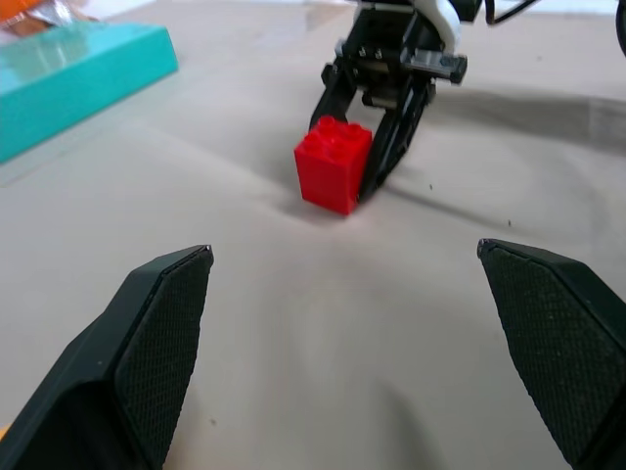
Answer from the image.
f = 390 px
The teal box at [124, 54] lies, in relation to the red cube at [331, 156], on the left side of it in the image.
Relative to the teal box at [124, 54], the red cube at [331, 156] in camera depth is closer.
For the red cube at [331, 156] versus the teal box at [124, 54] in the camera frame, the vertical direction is down.
